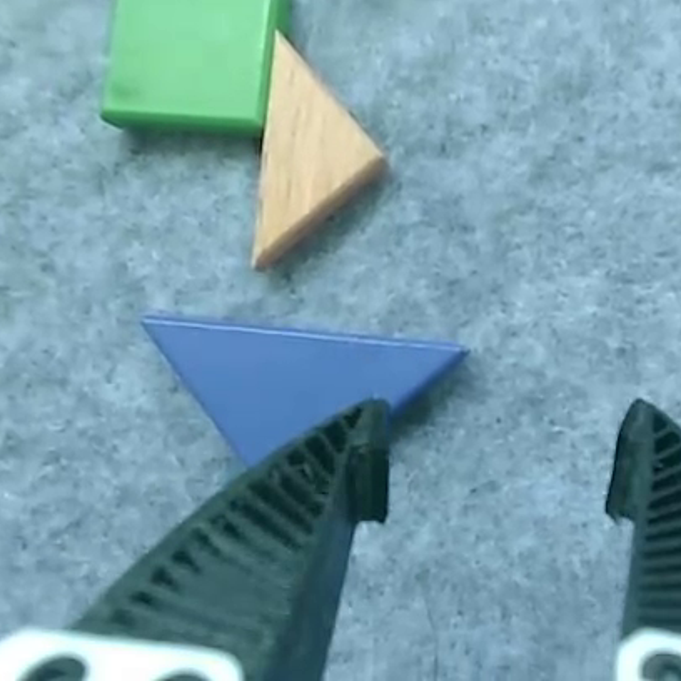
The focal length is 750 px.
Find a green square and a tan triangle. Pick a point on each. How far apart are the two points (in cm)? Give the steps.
Green square: pixel (194, 22), depth ~ 15.4 cm
Tan triangle: pixel (321, 156), depth ~ 14.9 cm
Offset in the image plane ~ 3.9 cm
Depth offset = 15.4 - 14.9 = 0.5 cm
Total distance = sqrt(offset in the image plane**2 + depth offset**2) = sqrt(3.9**2 + 0.5**2) = 3.9 cm
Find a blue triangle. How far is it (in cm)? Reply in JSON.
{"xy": [269, 384], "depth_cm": 14.7}
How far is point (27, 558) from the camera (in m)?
0.159
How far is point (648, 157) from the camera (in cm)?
15.0
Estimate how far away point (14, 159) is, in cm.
16.7
